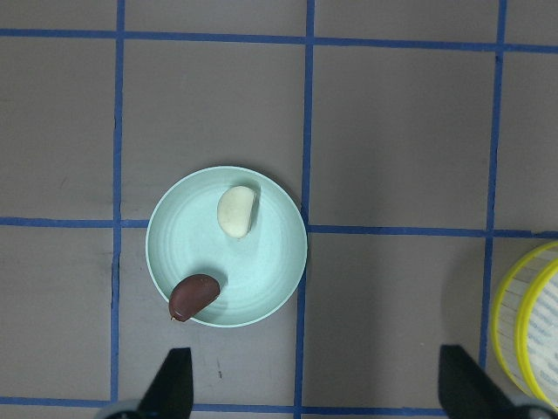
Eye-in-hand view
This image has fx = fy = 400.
Distance between pixel <435, 107> and pixel <477, 230> please
In centimeters, please. Roughly is fine.

17 cm

How far off is pixel <377, 345> from whoever took this picture in centimeters? Roughly is fine.

53 cm

Point to a cream bun.

<235, 211>

